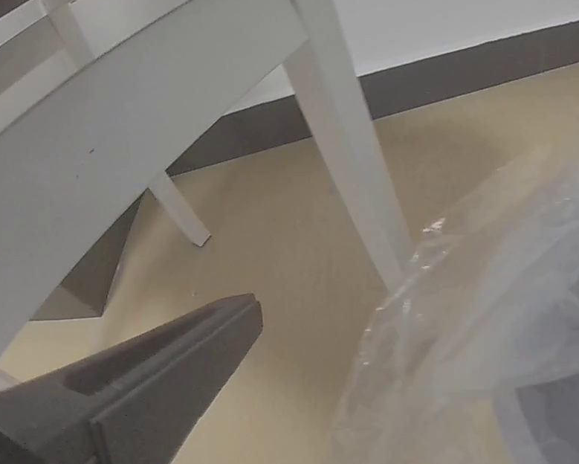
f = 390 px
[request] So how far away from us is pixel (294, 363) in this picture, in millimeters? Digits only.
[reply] 459
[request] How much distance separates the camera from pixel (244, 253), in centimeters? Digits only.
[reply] 59.2
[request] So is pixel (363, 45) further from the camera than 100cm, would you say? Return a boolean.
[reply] false
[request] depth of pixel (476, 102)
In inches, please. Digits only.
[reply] 22.7
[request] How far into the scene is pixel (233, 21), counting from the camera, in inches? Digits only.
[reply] 5.0
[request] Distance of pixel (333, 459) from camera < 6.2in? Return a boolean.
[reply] false
